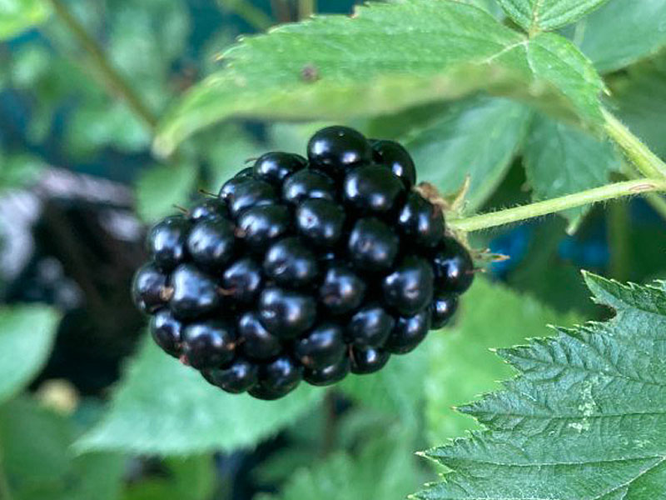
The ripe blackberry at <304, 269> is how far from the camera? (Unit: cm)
10.3 cm.
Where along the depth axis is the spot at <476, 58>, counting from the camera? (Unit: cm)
10.6 cm.
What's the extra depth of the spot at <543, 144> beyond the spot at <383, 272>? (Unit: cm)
2.3 cm.
